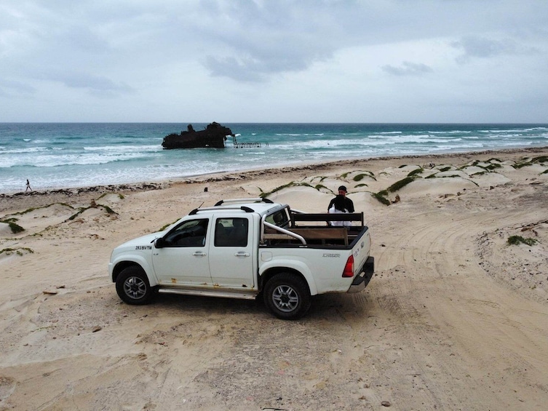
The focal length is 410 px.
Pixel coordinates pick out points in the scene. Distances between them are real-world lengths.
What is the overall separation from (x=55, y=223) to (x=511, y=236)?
14594 millimetres

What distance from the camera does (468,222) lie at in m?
11.8

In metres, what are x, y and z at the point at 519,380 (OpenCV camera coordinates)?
(2.70, 1.91, 4.54)

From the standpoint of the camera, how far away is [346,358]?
5107mm

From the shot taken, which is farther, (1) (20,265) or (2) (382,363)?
(1) (20,265)

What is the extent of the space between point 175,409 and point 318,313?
2706 mm

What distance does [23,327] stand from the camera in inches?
253

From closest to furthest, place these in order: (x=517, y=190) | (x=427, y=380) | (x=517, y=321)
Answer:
1. (x=427, y=380)
2. (x=517, y=321)
3. (x=517, y=190)

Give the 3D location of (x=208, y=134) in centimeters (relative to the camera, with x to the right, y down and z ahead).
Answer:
(-916, -997, 5783)

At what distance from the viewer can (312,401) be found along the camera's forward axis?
4.31 meters

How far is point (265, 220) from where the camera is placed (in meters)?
6.50

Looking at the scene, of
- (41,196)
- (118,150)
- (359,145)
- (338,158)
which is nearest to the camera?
(41,196)

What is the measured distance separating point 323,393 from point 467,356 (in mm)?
1914

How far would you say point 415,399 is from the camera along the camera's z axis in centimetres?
429

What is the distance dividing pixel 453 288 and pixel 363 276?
2.08 metres

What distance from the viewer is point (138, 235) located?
13.2m

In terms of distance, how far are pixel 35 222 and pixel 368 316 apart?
13.9 meters

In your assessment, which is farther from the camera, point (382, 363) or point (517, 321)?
point (517, 321)

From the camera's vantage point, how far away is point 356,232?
23.5ft

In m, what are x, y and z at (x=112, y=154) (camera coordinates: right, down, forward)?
(-19.12, -6.03, 48.93)

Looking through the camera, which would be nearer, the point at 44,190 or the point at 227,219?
the point at 227,219

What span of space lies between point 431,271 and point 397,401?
14.2 ft

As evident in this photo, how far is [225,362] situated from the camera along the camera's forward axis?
514 cm
